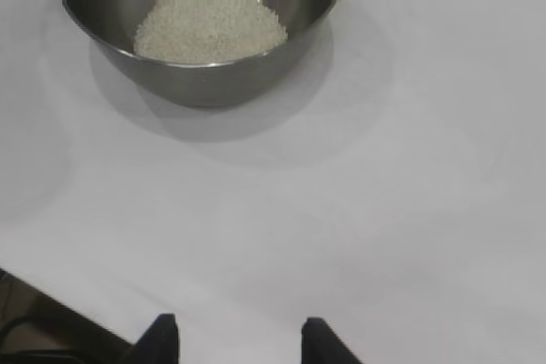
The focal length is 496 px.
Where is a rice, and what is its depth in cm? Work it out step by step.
Location: (209, 31)
Opposite edges: (135, 33), (287, 33)
Size in pixels = 287 - 135 = 152 px
Real size ~ 10.8 cm
Distance from the camera = focal length * real size / size in pixels = 496 * 10.8 / 152 = 35.2 cm
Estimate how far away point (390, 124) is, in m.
0.333
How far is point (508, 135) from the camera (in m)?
0.330
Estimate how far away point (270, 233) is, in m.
0.299
